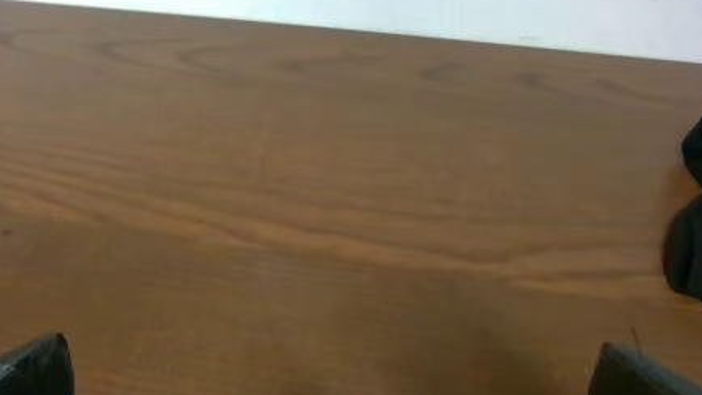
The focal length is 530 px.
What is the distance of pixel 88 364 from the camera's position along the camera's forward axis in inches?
9.69

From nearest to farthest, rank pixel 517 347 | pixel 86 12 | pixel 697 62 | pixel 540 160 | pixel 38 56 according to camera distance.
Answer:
pixel 517 347 → pixel 540 160 → pixel 38 56 → pixel 697 62 → pixel 86 12

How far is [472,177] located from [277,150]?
143 millimetres

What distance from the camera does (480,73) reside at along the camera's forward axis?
0.510 meters

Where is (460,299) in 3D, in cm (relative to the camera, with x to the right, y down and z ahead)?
(5.9, 5.6, 29.0)

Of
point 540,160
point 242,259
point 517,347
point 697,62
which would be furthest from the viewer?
point 697,62

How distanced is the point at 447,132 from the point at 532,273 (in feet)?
0.503

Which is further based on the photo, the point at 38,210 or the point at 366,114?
the point at 366,114

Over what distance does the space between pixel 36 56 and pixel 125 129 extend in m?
0.182

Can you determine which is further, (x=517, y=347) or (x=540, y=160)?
(x=540, y=160)

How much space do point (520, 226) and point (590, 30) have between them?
314 mm

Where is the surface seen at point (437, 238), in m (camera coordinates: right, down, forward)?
(0.053, 0.025, 0.328)

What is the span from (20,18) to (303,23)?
0.318 m

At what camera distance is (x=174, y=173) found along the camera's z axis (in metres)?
0.365

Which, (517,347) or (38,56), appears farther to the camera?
(38,56)

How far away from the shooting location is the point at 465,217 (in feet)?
1.129

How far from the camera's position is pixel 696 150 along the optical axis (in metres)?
0.393

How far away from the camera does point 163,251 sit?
307mm

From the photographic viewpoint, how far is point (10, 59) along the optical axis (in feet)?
1.610

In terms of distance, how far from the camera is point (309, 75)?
1.611ft

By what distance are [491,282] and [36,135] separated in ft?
1.136

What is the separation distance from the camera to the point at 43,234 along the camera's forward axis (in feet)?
1.020

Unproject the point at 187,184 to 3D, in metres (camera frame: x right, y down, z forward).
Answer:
(-0.112, -0.009, 0.356)
